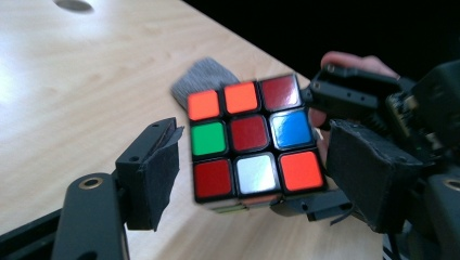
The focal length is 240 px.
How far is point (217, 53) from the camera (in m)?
0.414
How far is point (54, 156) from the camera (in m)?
0.182
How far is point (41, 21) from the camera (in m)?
0.298
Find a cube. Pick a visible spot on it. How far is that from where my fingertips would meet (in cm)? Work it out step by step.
Where the fingertips would meet: pixel (251, 143), depth ~ 11.2 cm
Cube: pixel (250, 142), depth ~ 12.7 cm
Ahead = object depth - fingertip depth = 12.7 - 11.2 = 1.5 cm
Right of the fingertips ~ 0.1 cm
Down from the fingertips ~ 0.0 cm
Total distance = sqrt(ahead**2 + right**2 + down**2) = sqrt(1.5**2 + 0.1**2 + 0.0**2) = 1.5 cm
